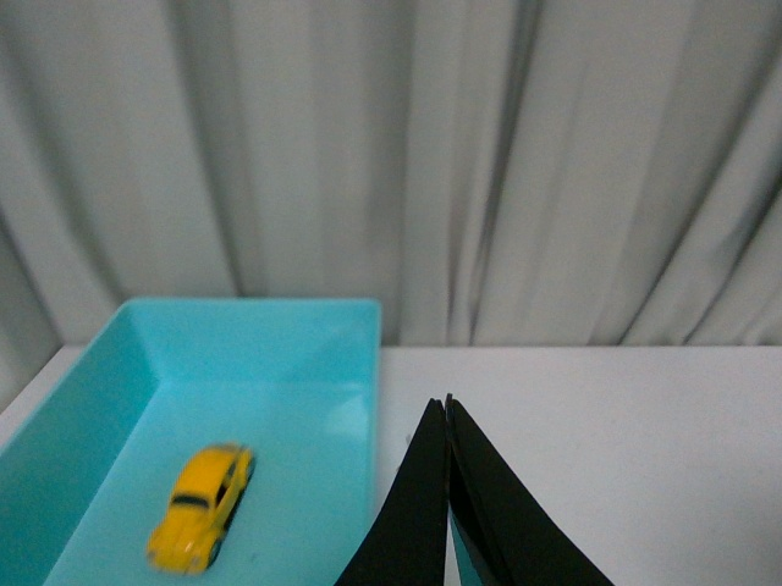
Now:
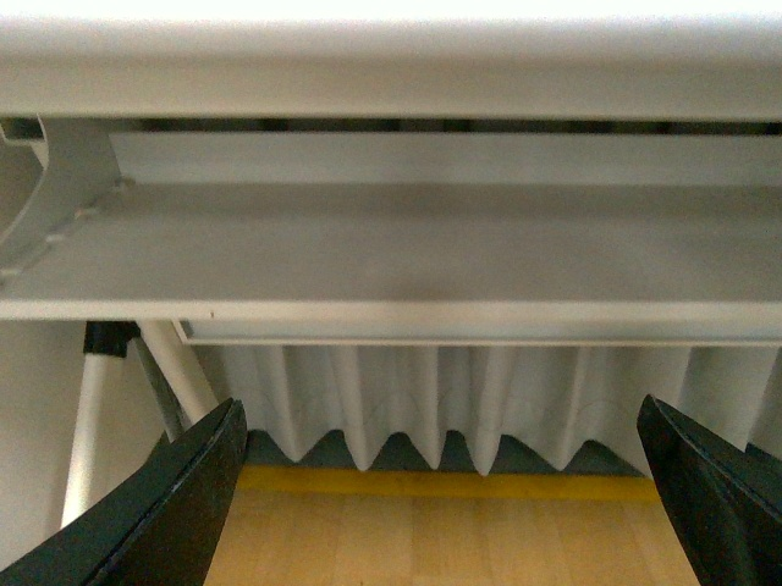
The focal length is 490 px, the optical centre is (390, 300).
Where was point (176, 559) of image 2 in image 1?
on the gripper
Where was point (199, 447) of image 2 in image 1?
on the gripper
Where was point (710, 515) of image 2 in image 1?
on the gripper
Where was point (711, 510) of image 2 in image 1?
on the gripper
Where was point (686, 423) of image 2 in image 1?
on the gripper
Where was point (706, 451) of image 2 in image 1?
on the gripper
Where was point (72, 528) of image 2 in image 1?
on the gripper
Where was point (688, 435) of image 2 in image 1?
on the gripper
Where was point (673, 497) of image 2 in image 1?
on the gripper
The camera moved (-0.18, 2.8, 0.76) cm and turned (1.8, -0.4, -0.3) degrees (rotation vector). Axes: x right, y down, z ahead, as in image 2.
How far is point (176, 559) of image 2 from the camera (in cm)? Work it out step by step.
In image 1: it moves with the camera, so can't triangulate
Depth by eye: about 7.5 cm
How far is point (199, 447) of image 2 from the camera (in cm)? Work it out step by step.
In image 1: it moves with the camera, so can't triangulate
Depth by eye: about 8.2 cm
